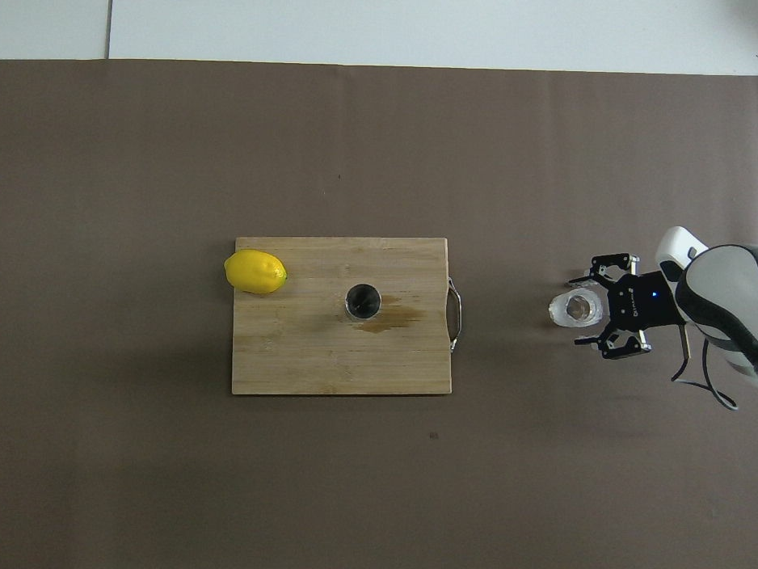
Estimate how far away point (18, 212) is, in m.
0.891
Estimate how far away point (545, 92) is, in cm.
92.8
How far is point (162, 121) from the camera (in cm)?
91.8
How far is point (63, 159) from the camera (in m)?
0.897
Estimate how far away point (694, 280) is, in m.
0.579
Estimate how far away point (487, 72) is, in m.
0.933
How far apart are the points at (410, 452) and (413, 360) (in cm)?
14.2
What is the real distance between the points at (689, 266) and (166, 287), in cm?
71.2
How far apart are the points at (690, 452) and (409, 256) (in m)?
0.527
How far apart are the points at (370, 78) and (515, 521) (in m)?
0.739
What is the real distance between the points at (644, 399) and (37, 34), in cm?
115.5
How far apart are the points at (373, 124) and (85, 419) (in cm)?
65.1
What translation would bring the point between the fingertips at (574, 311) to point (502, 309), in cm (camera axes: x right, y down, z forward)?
-11.3, -0.3, 0.7
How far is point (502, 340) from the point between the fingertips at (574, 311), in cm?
12.4
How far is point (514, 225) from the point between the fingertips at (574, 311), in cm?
16.6
